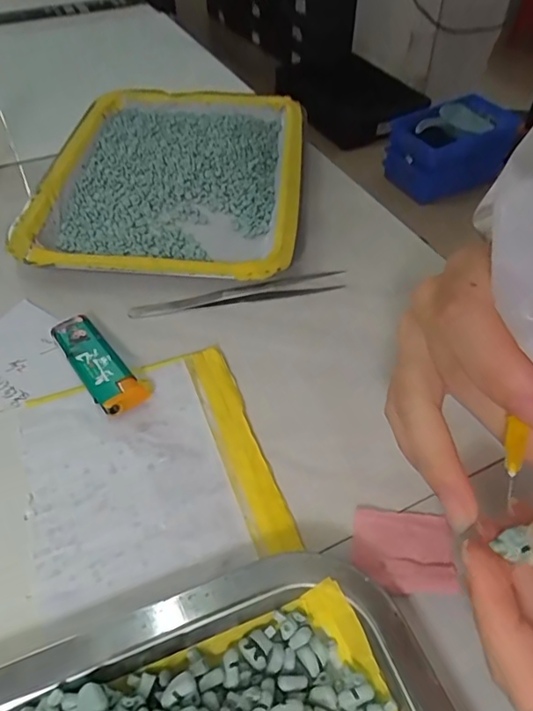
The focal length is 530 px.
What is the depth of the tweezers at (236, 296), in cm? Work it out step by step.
Edge pixels: (130, 316), (332, 288)
Real size parallel to the image plane ≈ 12.9 cm
Size in the image = √((332 − 130)² + (316 − 288)²) = 204 px
Depth = focal length × real size ÷ size in the image = 530 × 12.9 ÷ 204 = 33.5 cm
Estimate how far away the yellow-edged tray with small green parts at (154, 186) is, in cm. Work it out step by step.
Edge pixels: (10, 228), (294, 248)
Real size parallel to the image plane ≈ 22.4 cm
Size in the image = √((294 − 10)² + (248 − 228)²) = 285 px
Depth = focal length × real size ÷ size in the image = 530 × 22.4 ÷ 285 = 41.7 cm
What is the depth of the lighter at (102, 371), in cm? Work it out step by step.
Edge pixels: (56, 325), (135, 407)
Real size parallel to the image plane ≈ 6.2 cm
Size in the image = √((135 − 56)² + (407 − 325)²) = 114 px
Depth = focal length × real size ÷ size in the image = 530 × 6.2 ÷ 114 = 28.8 cm
